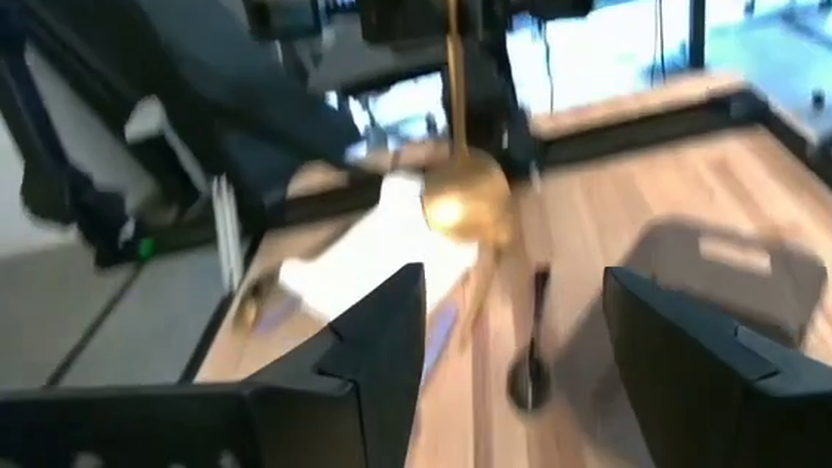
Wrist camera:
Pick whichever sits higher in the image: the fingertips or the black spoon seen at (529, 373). The fingertips.
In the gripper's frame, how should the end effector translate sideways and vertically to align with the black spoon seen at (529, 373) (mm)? 32 millimetres to the right and 241 millimetres down.
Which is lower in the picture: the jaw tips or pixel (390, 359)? Pixel (390, 359).
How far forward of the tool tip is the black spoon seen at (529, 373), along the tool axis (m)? 0.252 metres.
